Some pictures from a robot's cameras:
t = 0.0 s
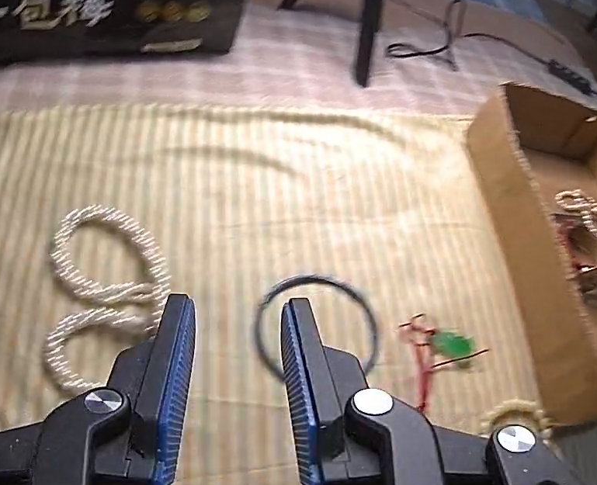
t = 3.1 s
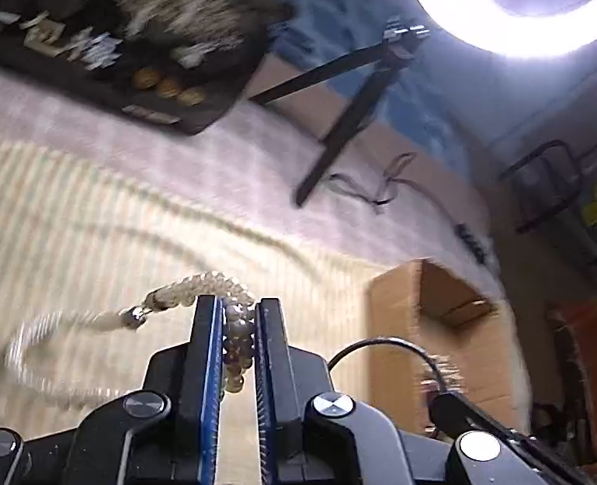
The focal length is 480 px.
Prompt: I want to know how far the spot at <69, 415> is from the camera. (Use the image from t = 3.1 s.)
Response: roughly 0.238 m

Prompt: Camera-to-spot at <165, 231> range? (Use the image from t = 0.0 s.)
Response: roughly 0.273 m

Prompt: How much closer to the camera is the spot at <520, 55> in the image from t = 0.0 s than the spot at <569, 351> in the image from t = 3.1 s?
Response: 1.131 m

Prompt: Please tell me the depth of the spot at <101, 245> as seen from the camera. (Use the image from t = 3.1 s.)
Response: roughly 0.299 m

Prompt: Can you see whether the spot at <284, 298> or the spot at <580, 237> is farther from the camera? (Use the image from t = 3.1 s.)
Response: the spot at <580, 237>

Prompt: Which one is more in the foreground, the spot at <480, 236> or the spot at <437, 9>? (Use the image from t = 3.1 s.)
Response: the spot at <437, 9>

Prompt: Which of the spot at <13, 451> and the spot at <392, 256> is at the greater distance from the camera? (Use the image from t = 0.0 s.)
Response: the spot at <392, 256>

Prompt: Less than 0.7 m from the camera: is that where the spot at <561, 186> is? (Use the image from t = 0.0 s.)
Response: yep

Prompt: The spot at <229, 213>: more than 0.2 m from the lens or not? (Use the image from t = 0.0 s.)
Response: yep

